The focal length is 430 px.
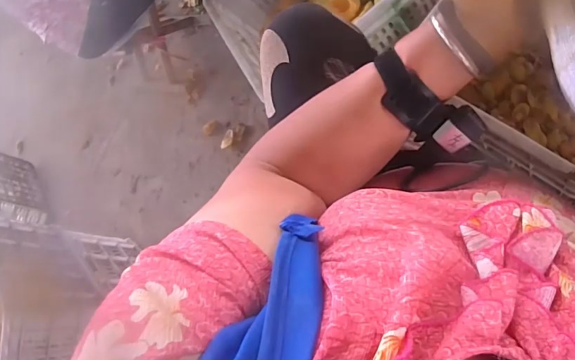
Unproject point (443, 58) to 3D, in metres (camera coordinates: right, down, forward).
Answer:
(0.122, -0.098, 0.319)

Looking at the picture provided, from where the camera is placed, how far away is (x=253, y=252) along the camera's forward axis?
0.23m

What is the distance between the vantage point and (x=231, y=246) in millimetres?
233

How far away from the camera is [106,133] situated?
130.1 centimetres

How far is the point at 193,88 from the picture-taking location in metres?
1.14

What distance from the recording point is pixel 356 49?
1.663 ft

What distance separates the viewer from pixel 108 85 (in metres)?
1.35

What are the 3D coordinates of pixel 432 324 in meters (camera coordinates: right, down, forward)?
(0.065, 0.070, 0.190)

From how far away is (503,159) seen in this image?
2.394 ft

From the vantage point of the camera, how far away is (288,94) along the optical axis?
0.50m

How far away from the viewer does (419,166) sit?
0.37 m

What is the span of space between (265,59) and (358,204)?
0.29m

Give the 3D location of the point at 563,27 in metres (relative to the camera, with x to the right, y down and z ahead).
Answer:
(0.207, -0.121, 0.268)
